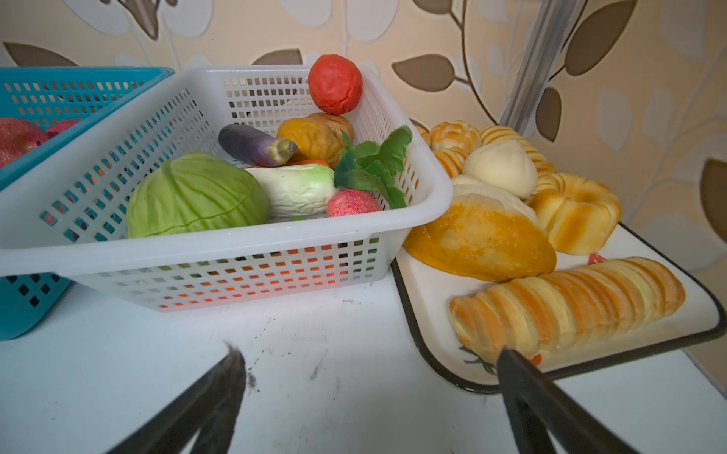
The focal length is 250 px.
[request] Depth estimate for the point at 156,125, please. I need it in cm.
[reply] About 26.2 cm
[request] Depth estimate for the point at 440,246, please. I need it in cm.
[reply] About 22.7 cm
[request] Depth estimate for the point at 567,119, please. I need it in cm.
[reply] About 39.4 cm
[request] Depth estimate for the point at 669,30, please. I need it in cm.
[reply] About 26.5 cm
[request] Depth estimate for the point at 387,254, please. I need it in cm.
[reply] About 19.3 cm
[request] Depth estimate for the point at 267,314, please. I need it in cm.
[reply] About 21.0 cm
